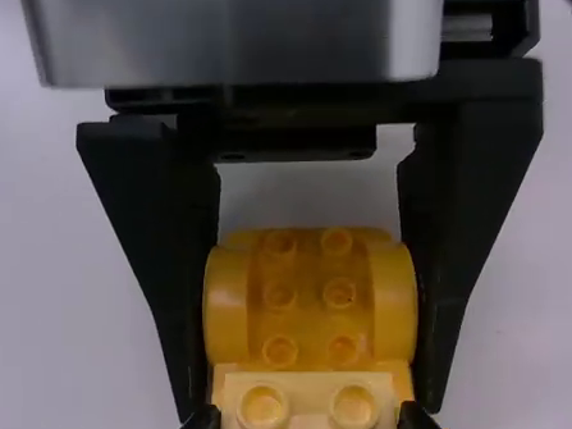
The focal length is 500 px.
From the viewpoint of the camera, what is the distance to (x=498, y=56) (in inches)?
4.32

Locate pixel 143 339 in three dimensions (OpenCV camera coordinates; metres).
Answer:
(-0.044, 0.039, 0.156)

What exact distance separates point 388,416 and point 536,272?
105 mm

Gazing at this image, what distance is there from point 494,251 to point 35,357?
0.155 m

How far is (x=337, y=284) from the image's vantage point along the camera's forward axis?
0.108m

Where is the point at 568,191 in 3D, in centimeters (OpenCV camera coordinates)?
(11.0, -0.9, 19.0)

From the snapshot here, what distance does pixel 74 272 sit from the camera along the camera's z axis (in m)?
0.171

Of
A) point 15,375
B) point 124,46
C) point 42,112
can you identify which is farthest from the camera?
point 42,112

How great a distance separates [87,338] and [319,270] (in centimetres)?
8.7

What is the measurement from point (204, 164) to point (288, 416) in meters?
0.071

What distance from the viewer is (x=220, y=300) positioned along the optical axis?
10.7 centimetres

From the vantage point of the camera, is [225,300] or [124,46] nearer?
[124,46]

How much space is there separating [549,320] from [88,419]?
145 millimetres

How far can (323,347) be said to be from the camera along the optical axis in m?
0.104

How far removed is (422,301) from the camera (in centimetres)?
11.5

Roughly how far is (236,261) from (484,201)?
5.5cm

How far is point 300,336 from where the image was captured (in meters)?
0.106

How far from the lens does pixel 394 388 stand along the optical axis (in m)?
0.098

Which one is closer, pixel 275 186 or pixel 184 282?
pixel 184 282

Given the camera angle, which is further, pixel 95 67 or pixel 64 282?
pixel 64 282

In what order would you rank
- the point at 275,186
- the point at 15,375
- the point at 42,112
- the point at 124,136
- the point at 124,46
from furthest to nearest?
the point at 42,112, the point at 275,186, the point at 15,375, the point at 124,136, the point at 124,46

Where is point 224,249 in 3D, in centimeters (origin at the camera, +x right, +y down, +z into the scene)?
(-1.4, 0.8, 11.7)

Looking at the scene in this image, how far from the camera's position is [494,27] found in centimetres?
10.9
